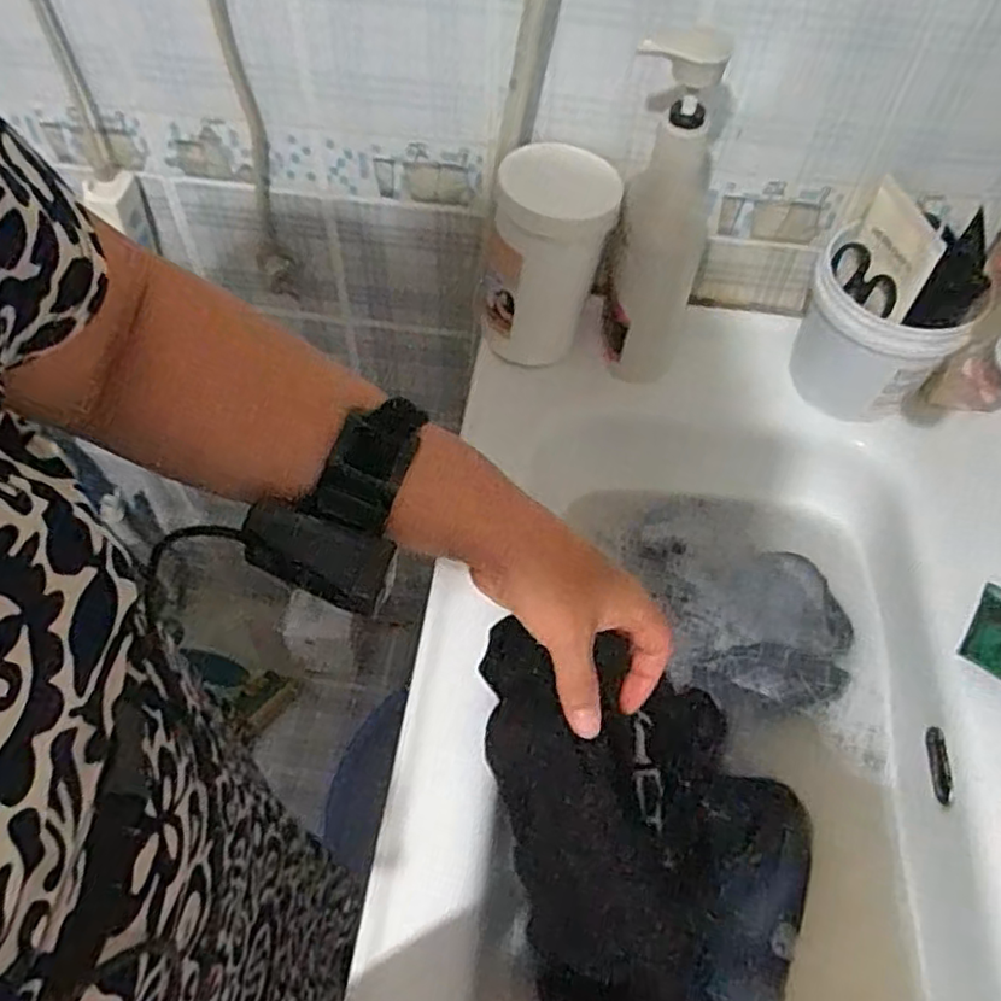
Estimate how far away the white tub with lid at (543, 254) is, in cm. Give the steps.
Endpoints: (570, 144), (520, 366)
Real size ≈ 18.8 cm
Size in the image = sqrt((570 - 520)^2 + (366 - 144)^2) = 228 px
Focal length ≈ 790 px
Depth = focal length * real size / size in the image = 790 * 18.8 / 228 = 65.1 cm
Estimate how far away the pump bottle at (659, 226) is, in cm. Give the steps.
Endpoints: (689, 29), (637, 381)
Real size ≈ 26.9 cm
Size in the image = sqrt((689 - 637)^2 + (381 - 29)^2) = 356 px
Depth = focal length * real size / size in the image = 790 * 26.9 / 356 = 59.7 cm
